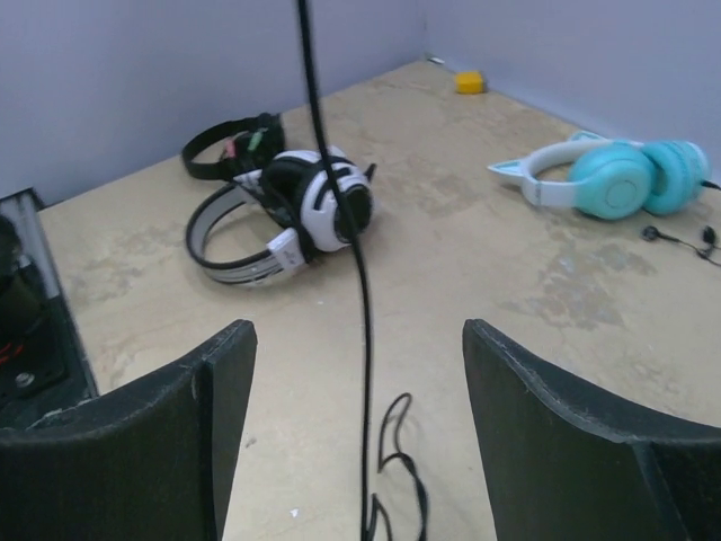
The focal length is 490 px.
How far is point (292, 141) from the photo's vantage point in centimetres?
76.5

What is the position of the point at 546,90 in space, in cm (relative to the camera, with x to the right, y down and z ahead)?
(29.6, -28.5, 77.5)

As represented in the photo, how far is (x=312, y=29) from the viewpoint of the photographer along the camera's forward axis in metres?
0.821

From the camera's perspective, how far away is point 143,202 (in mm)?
684

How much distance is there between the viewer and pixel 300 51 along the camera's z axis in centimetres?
84.0

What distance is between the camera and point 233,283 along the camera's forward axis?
1.767ft

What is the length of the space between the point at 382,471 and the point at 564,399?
33.0cm

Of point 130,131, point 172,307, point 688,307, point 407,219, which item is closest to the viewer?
point 688,307

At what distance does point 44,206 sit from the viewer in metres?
0.742

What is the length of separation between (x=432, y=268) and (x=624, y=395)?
222 mm

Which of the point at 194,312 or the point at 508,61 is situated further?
the point at 508,61

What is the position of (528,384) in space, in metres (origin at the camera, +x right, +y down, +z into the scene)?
(0.032, 0.022, 0.092)

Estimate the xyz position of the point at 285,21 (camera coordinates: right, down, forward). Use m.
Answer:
(-0.122, -0.404, 0.800)

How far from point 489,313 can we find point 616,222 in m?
0.209

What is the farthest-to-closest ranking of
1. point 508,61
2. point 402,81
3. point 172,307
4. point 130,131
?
point 402,81 > point 508,61 > point 130,131 > point 172,307

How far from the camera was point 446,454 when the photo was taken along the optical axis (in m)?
0.388

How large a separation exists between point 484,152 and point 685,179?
25.4 centimetres

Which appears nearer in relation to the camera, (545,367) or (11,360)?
(545,367)

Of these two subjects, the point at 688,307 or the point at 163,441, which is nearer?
the point at 163,441

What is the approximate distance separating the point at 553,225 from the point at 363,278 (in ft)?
0.769

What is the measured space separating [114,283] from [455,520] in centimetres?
45.2

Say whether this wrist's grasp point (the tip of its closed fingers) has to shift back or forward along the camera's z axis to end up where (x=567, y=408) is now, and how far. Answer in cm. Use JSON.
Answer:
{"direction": "back", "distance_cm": 7.0}

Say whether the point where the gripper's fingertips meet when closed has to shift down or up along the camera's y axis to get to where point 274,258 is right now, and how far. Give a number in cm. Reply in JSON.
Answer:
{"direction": "up", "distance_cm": 3.0}

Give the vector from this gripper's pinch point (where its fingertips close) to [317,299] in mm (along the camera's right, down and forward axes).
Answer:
(-46, 13, 373)

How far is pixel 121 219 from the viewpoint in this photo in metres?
0.663

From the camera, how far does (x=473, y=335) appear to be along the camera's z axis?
0.448ft

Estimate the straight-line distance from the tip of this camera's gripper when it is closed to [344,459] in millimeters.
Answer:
281
